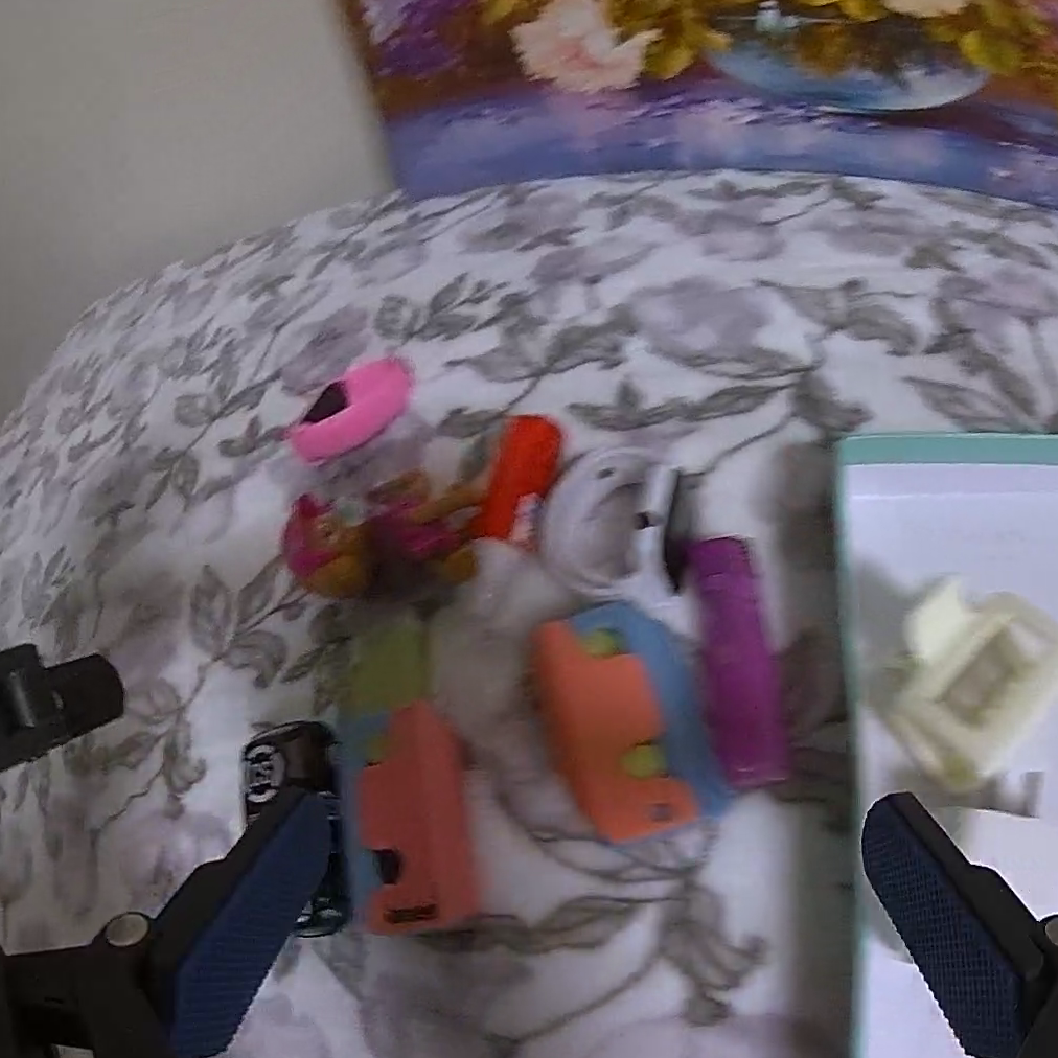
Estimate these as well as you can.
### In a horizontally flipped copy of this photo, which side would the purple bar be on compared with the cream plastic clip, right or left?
right

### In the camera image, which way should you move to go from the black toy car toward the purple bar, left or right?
right

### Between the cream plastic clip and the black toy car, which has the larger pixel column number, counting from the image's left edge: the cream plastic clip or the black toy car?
the cream plastic clip

